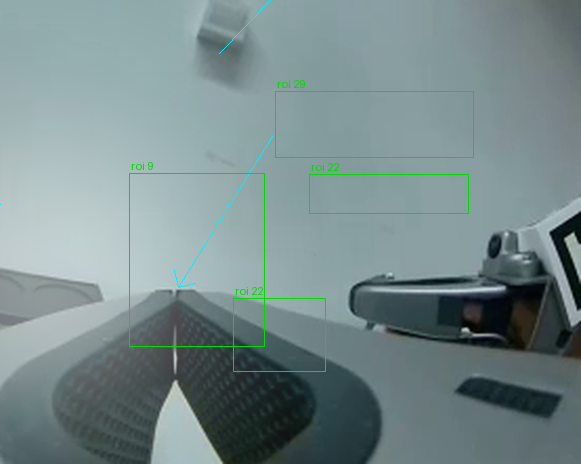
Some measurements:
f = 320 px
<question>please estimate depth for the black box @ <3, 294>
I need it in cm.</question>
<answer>about 27.6 centimetres</answer>
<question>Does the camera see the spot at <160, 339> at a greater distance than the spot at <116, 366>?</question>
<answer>yes</answer>
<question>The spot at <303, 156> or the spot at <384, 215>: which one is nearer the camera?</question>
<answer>the spot at <303, 156></answer>
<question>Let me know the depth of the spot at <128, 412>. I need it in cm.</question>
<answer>about 8.7 centimetres</answer>
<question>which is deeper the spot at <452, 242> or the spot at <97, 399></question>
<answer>the spot at <452, 242></answer>
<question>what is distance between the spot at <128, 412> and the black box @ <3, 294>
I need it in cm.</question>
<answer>about 33.3 centimetres</answer>
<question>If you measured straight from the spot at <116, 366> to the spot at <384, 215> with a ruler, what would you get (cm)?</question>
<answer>about 77.3 centimetres</answer>
